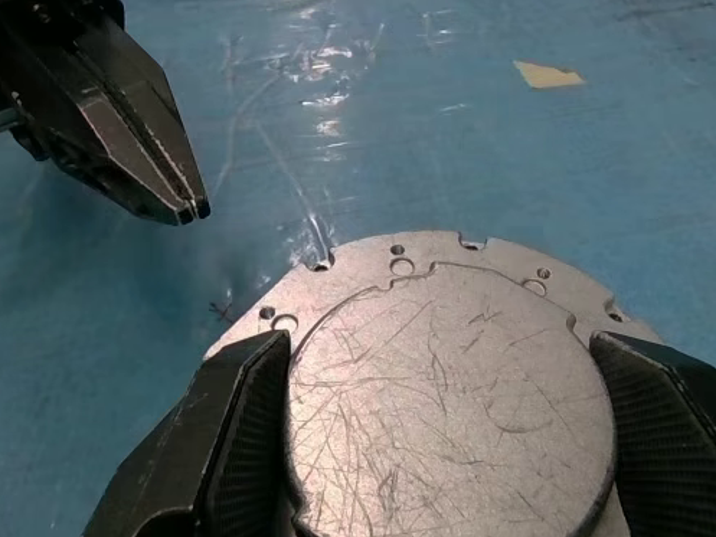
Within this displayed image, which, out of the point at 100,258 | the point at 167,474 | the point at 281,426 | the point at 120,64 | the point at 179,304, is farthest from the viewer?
the point at 100,258

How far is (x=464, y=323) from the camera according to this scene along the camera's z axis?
10.0 cm

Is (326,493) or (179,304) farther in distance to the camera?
(179,304)

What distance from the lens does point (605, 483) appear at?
0.262 ft

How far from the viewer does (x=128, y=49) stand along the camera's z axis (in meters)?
0.146

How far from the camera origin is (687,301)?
16.8cm

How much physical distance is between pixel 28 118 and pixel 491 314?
0.114 m

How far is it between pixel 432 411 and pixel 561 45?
10.28 inches

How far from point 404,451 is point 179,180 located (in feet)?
0.242

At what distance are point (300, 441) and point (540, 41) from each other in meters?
0.275

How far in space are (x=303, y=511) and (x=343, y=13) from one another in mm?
320

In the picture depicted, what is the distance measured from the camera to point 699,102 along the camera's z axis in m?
0.241

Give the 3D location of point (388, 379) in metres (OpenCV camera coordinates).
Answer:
(0.005, 0.018, 0.093)

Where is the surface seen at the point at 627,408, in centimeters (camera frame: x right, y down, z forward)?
(4.2, 2.2, 8.7)

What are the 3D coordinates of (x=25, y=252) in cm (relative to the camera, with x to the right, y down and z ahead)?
(-12.3, -0.6, 21.5)

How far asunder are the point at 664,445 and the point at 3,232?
0.237 metres

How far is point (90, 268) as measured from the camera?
20.4 centimetres

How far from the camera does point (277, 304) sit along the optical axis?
0.370ft

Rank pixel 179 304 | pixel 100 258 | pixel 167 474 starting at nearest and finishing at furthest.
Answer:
pixel 167 474, pixel 179 304, pixel 100 258

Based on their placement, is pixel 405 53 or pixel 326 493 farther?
pixel 405 53

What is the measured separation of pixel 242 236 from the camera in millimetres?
208

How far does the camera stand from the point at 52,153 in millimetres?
138

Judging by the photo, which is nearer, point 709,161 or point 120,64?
point 120,64
